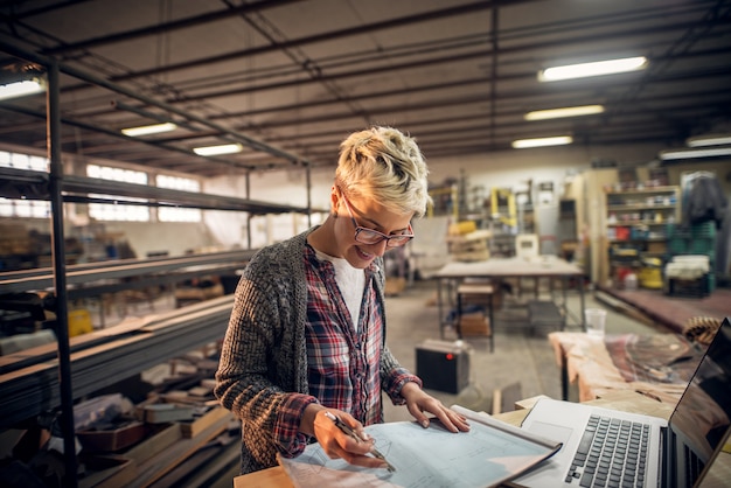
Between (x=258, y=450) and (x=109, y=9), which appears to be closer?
(x=258, y=450)

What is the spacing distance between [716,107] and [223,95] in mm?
10357

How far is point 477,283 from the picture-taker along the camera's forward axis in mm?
5594

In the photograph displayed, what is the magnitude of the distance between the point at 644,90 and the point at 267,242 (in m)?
10.5

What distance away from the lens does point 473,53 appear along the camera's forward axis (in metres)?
5.21

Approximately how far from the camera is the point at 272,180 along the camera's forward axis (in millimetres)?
12758

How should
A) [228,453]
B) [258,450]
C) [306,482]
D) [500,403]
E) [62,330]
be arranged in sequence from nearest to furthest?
[306,482], [258,450], [62,330], [228,453], [500,403]

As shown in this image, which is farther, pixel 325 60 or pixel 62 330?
pixel 325 60

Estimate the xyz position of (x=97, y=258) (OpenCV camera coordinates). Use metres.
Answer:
(-6.41, 0.35, 8.60)

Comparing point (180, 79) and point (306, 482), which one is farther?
point (180, 79)

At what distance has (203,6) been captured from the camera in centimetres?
392

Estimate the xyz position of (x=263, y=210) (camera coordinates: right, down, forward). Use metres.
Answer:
(-1.04, -0.34, 3.67)

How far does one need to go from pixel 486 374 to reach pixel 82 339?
3.47 meters

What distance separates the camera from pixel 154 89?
20.2 feet

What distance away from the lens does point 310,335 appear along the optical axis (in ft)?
3.17

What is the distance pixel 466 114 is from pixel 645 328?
524 centimetres

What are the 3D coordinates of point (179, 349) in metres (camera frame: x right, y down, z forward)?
(-1.12, 0.64, 2.16)

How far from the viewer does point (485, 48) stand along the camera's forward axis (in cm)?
518

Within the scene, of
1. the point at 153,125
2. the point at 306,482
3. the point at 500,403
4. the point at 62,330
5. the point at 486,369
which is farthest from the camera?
the point at 153,125

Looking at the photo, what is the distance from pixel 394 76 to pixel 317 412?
20.1ft

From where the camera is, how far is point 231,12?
155 inches

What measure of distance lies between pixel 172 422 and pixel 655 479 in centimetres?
256

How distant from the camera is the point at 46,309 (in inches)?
56.7
